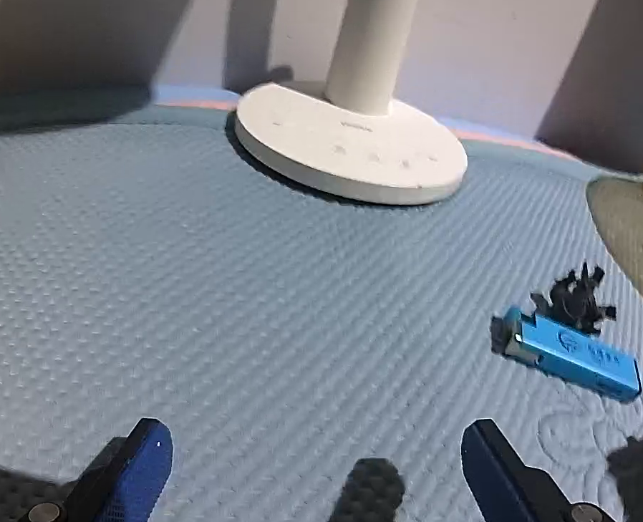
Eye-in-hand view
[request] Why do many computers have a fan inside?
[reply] The fan moves air through the computer to keep its parts from overheating.
[request] Can you tell how far the mat @ 102,293 is from the camera in mm?
[reply] 162 mm
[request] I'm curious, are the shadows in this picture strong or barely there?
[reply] Strong and dark
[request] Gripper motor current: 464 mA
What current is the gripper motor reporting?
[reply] 464 mA
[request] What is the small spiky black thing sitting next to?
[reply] It is right next to the blue object with the metal end.
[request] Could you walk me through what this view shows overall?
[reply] A textured grey-blue padded surface fills most of the view, with a round white base and post standing toward the back. A blue object with a metal end lies on the right next to a small spiky black item. Two dark gripper tips poke in from the bottom.
